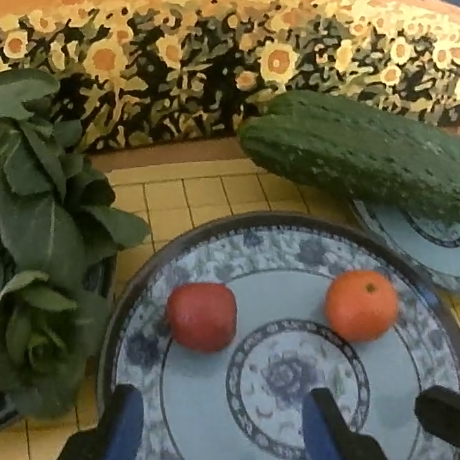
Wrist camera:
1. Is the red fruit @ (200, 311) narrow enough for a parallel gripper with a 5 centimetres stroke?
A: Yes B: No
A
2. Which direction, right or left, would a robot push the red fruit @ (200, 311) to get it to the large orange @ (360, 301)?
A: right B: left
A
